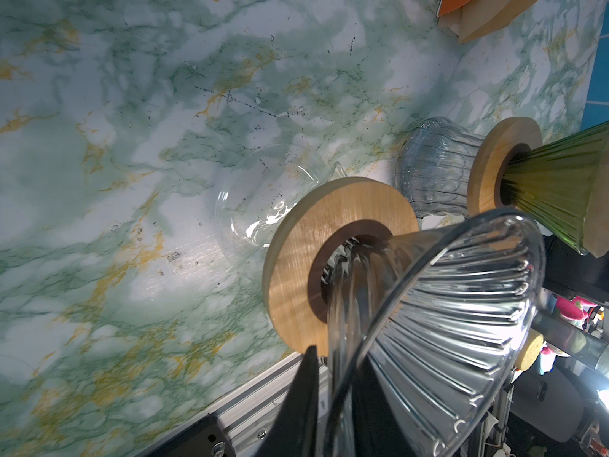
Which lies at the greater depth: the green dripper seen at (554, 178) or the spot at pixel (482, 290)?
The green dripper seen at (554, 178)
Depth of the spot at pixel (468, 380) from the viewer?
122 mm
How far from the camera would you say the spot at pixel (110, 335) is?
224 mm
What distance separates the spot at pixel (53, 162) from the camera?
175 mm
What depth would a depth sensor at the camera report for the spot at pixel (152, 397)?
256 mm
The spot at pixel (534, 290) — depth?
106 mm
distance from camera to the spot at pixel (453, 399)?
121 mm
